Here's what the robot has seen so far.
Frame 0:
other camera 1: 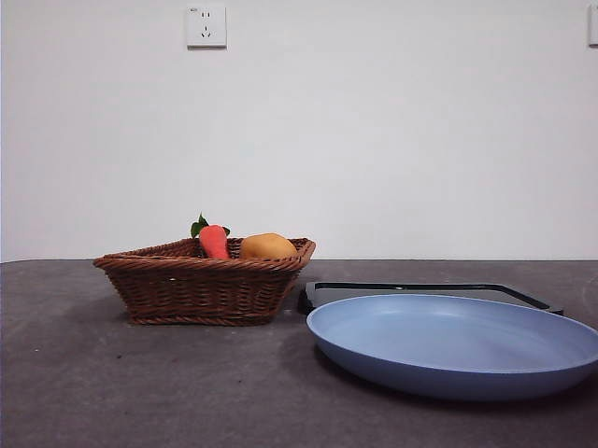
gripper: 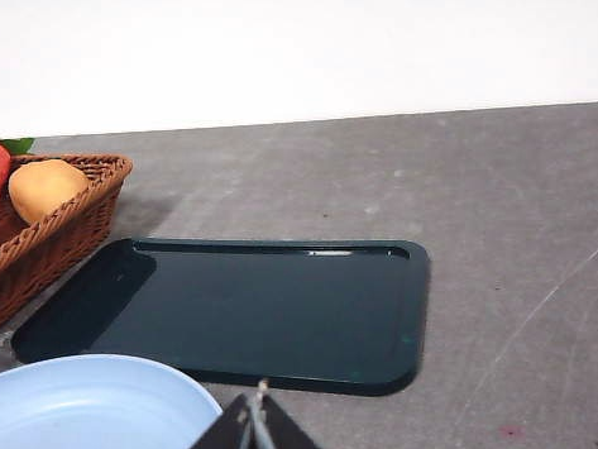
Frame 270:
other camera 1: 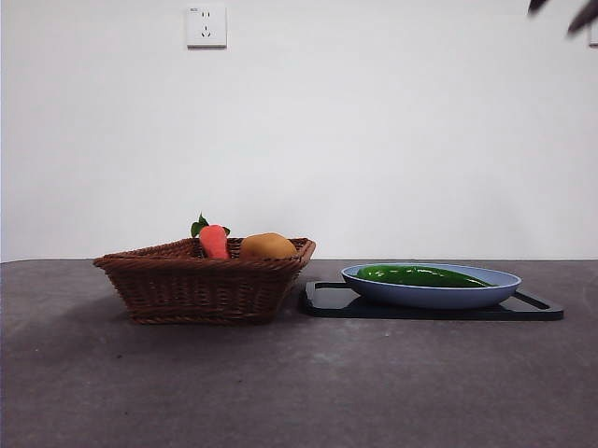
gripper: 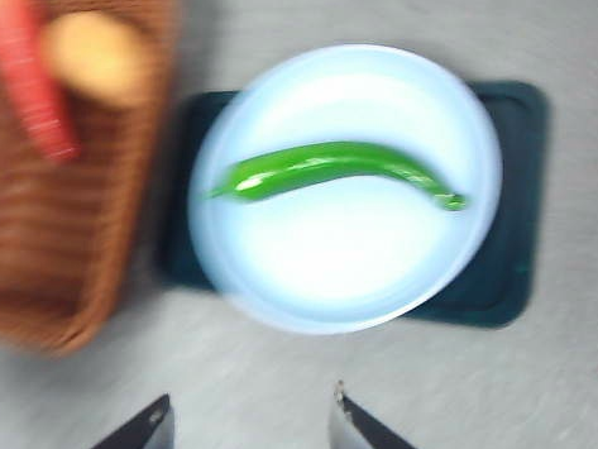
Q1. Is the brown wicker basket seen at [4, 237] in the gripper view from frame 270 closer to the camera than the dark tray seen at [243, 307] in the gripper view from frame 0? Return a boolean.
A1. False

